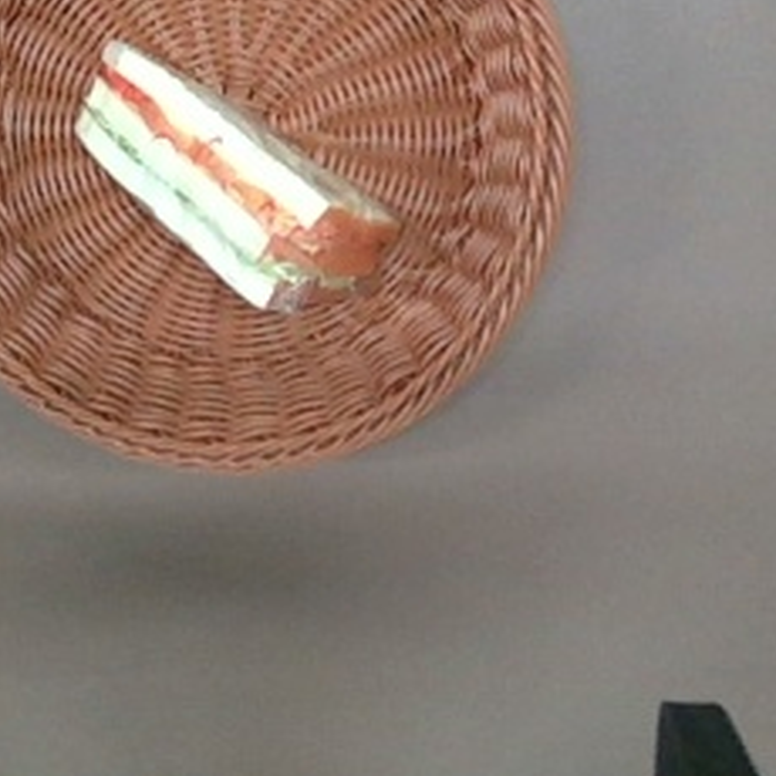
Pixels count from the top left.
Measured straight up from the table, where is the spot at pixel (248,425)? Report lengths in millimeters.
about 41 millimetres
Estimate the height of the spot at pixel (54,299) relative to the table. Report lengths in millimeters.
about 17 millimetres
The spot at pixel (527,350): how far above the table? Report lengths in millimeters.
about 0 millimetres
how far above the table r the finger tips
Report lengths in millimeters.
about 463 millimetres
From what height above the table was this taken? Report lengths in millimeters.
about 613 millimetres
